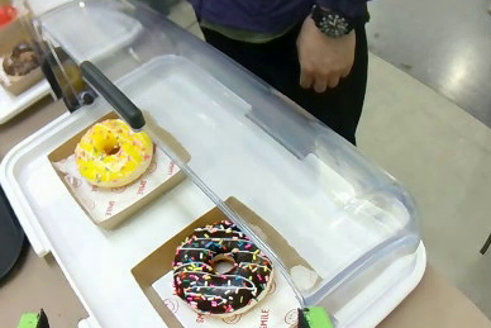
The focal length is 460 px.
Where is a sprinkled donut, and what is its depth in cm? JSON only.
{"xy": [229, 293], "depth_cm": 39.8}
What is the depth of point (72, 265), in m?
0.48
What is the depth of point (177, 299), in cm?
42.5
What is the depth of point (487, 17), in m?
1.66
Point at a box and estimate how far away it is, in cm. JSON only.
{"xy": [108, 207], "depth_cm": 51.0}
